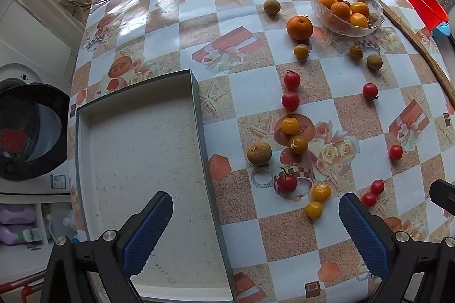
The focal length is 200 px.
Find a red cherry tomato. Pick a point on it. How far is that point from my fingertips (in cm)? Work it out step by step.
Where the fingertips would meet: at (254, 187), depth: about 13.1 cm
Red cherry tomato: at (289, 99), depth: about 23.7 cm
Ahead = object depth - fingertip depth = 23.7 - 13.1 = 10.6 cm
Right of the fingertips: about 4.2 cm
Down from the fingertips: about -7.9 cm
Total distance = sqrt(ahead^2 + right^2 + down^2) = sqrt(10.6^2 + 4.2^2 + (-7.9)^2) = 13.9 cm
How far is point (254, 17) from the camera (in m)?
0.280
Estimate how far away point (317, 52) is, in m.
0.267
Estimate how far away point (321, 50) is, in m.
0.267
